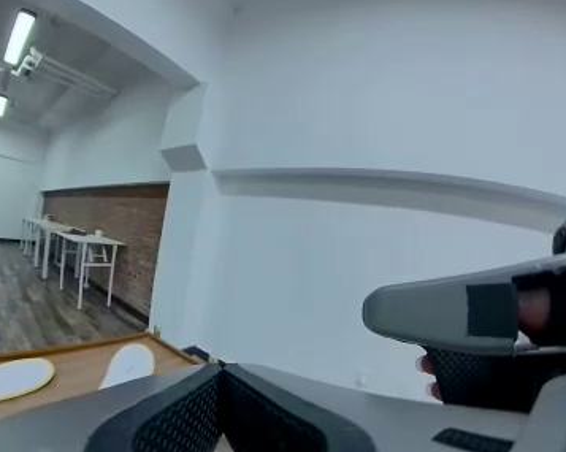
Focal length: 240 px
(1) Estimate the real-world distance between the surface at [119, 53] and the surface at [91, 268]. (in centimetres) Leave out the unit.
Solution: 295.5
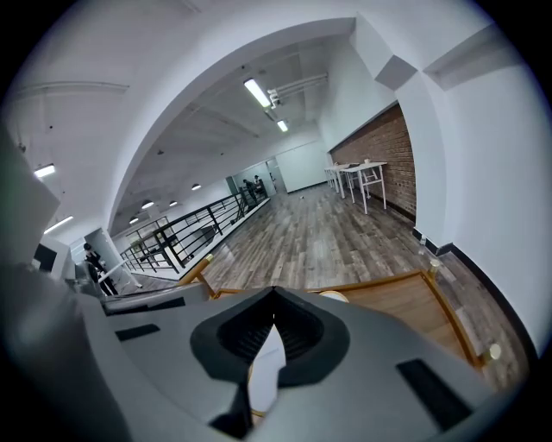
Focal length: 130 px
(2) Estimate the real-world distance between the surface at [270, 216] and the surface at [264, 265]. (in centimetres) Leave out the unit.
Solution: 233.6
